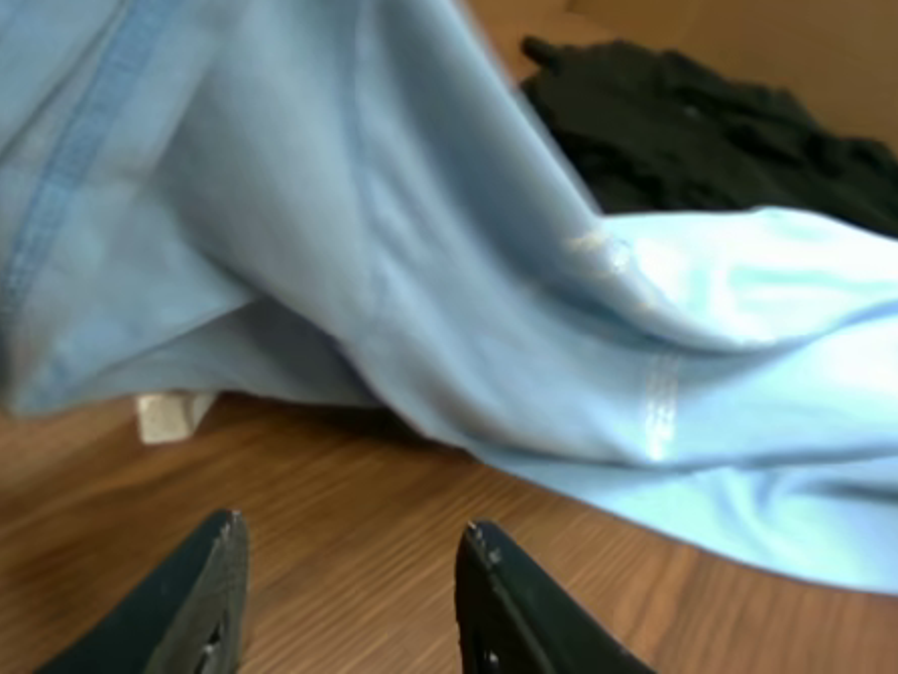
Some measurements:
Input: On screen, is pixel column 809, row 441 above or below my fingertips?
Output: above
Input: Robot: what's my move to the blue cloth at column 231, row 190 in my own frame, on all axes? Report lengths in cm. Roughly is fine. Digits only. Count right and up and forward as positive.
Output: -3, 4, 6
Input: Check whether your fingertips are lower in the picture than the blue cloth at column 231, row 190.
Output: yes
